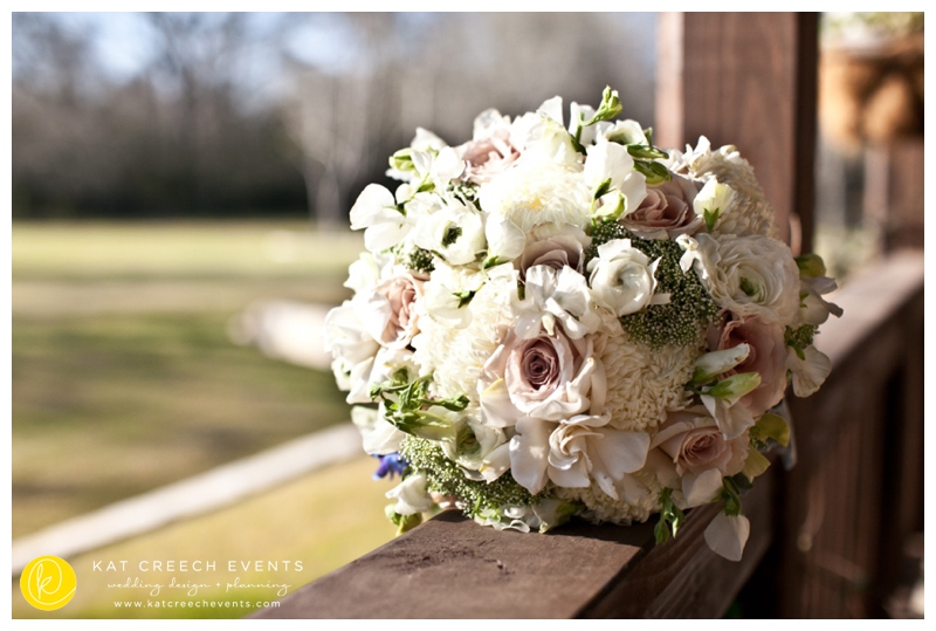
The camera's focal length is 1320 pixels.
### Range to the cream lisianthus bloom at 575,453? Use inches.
27.0 inches

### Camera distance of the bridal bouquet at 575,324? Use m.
0.674 metres

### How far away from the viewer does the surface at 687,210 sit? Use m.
0.727 metres

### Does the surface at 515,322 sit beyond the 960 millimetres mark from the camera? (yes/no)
no

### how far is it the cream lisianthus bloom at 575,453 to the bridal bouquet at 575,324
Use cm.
6.8 centimetres

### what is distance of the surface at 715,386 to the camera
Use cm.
69.2 centimetres

